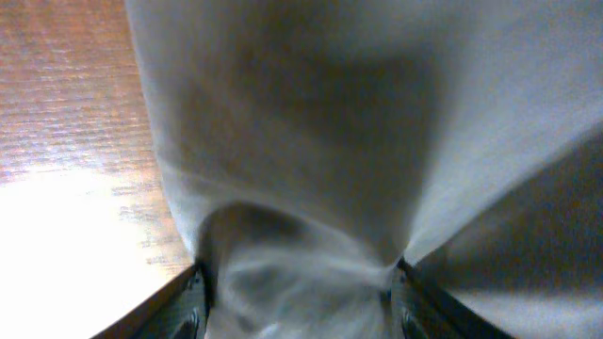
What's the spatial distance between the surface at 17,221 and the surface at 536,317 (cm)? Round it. 20 centimeters.
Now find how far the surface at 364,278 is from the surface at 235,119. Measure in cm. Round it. 7 centimeters.
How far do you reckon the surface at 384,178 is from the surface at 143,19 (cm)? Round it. 8 centimeters.
